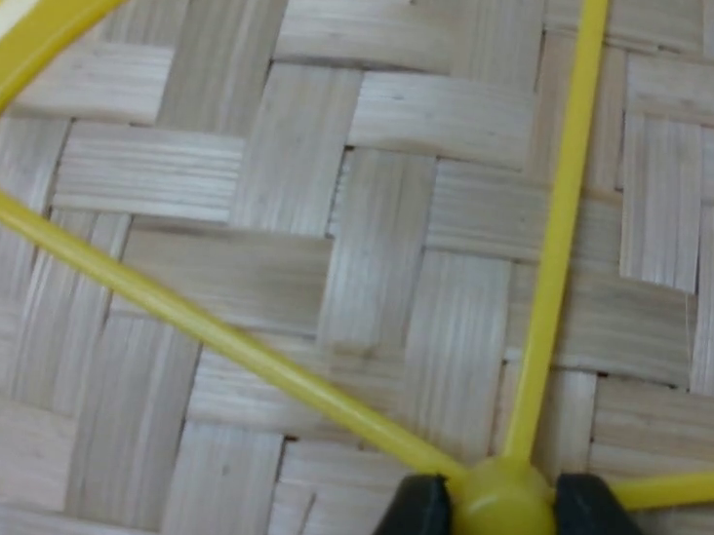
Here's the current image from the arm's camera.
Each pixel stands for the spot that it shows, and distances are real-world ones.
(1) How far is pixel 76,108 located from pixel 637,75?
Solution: ~2.9 inches
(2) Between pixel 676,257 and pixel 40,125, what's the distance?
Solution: ~3.3 inches
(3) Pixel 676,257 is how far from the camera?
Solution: ~4.3 inches
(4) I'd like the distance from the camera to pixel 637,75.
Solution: ~4.6 inches
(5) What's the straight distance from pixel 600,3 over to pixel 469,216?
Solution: ~1.4 inches
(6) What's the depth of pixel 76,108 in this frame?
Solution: ~4.8 inches
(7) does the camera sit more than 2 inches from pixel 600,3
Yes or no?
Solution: yes
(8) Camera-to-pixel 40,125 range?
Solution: ~4.8 inches
